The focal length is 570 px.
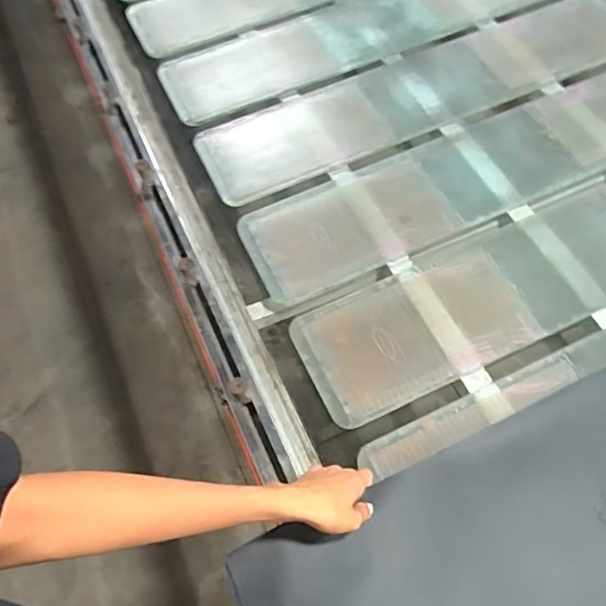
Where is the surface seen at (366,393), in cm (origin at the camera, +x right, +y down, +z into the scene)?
(9.1, 12.7, 76.2)

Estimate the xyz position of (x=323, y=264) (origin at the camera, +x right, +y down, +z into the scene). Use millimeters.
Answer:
(37, -53, 897)

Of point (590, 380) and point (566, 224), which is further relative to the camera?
point (566, 224)

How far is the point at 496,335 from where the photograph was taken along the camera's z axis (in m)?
0.789

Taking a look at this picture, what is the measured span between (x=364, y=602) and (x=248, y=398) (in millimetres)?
290

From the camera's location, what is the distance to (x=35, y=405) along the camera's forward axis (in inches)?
69.26

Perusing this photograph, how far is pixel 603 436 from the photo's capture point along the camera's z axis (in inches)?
26.51

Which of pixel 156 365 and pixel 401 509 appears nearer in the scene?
pixel 401 509

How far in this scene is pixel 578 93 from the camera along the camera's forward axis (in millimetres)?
1064

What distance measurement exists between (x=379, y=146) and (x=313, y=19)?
0.398m

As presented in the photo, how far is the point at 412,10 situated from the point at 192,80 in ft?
1.586

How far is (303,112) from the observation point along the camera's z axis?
3.575 ft

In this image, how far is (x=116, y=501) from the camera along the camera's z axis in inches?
18.31

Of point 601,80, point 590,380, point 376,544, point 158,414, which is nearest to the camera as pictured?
point 376,544

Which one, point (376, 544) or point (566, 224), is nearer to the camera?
point (376, 544)

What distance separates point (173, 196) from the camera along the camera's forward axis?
3.309 ft

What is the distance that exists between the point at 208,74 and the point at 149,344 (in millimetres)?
823

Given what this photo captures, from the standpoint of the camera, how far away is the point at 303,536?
0.618m

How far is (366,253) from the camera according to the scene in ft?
2.938

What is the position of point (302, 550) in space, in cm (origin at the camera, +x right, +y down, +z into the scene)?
(0.1, 27.8, 60.7)

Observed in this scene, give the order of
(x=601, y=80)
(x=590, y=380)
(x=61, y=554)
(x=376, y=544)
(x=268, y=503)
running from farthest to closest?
(x=601, y=80) → (x=590, y=380) → (x=376, y=544) → (x=268, y=503) → (x=61, y=554)

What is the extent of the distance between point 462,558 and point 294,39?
102.3 centimetres

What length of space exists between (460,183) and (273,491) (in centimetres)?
63.1
